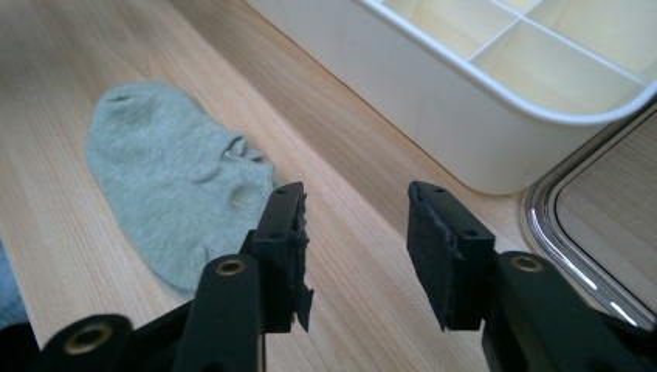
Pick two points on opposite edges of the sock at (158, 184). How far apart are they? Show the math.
True size ≈ 8.2 cm
Edges: (119, 224), (219, 124)
Apparent size = sqrt((219 - 119)^2 + (224 - 124)^2) = 141 px
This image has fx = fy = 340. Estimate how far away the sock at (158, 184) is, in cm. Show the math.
Depth = focal length * true size / apparent size = 340 * 8.2 / 141 = 19.8 cm
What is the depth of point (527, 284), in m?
0.060
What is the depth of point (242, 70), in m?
0.229
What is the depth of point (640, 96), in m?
0.099
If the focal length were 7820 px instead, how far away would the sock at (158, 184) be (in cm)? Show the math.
Depth = focal length * true size / apparent size = 7820 * 8.2 / 141 = 454.8 cm
